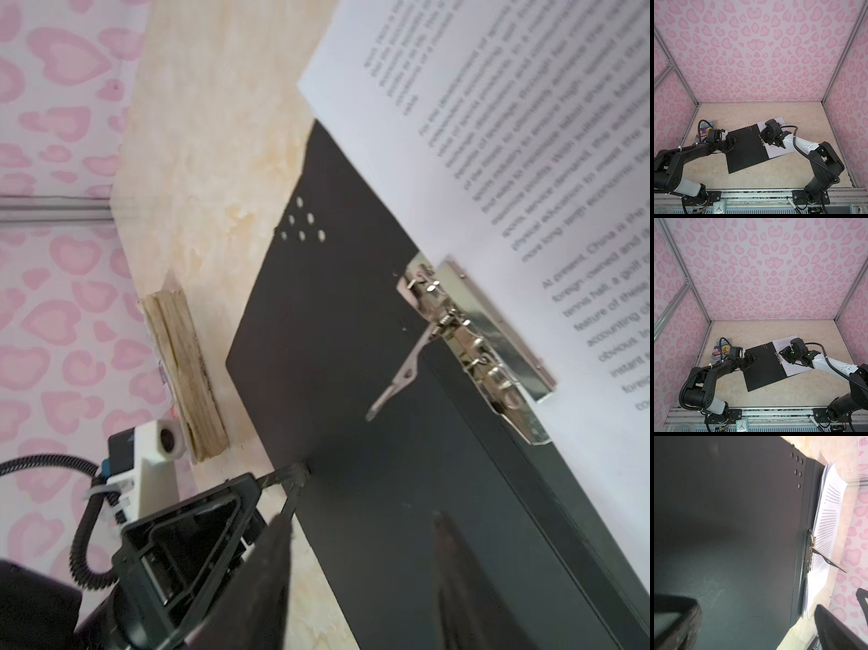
Let me check the distance from the colourful paperback book located at (184, 371) to the metal clip located at (472, 337). (Unit: cm) Reply in plain English.
=> The colourful paperback book located at (184, 371) and the metal clip located at (472, 337) sit about 36.6 cm from each other.
Find the distance between the surface at (297, 517) and the camera. (Unit: cm) Reply in plain English.
=> The surface at (297, 517) sits 35.1 cm from the camera.
I'd like to know the distance between the surface at (582, 68) and the surface at (174, 352). (Unit: cm) Reply in plain English.
=> The segment joining the surface at (582, 68) and the surface at (174, 352) has a length of 43.5 cm.
Find the distance between the metal clip located at (472, 337) and the camera. (Unit: cm) Reply in plain English.
=> From the lens, the metal clip located at (472, 337) is about 16.5 cm away.
Range to the surface at (364, 408)? (Unit: cm) Reply in plain English.
=> Seen from the camera, the surface at (364, 408) lies at a depth of 24.2 cm.
How far from the camera would you say the colourful paperback book located at (184, 371) is? (Unit: cm) Reply in plain English.
=> The colourful paperback book located at (184, 371) is at a depth of 44.5 cm.
